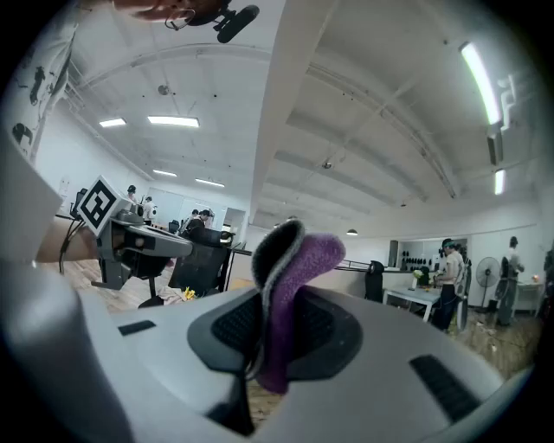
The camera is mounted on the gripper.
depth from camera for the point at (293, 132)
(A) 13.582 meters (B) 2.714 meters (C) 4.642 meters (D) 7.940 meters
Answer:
(B) 2.714 meters
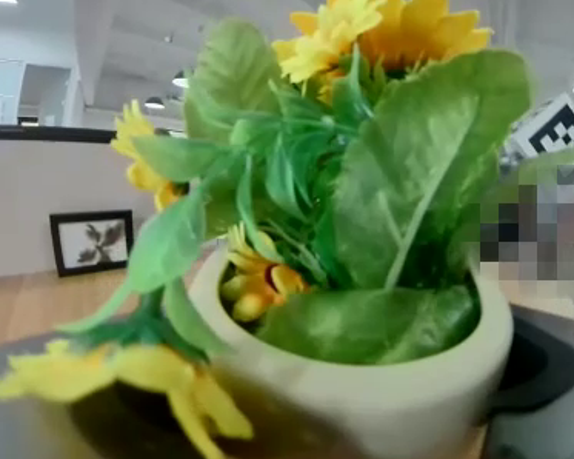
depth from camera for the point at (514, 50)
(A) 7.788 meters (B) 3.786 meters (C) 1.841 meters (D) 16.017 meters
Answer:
(C) 1.841 meters
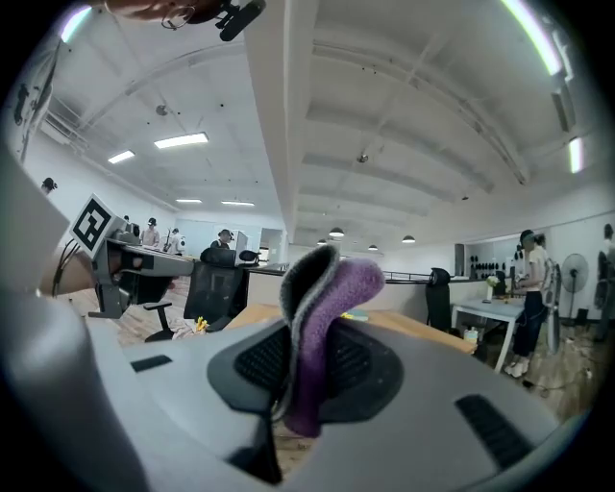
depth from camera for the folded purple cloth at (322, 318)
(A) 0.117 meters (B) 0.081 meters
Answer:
(B) 0.081 meters
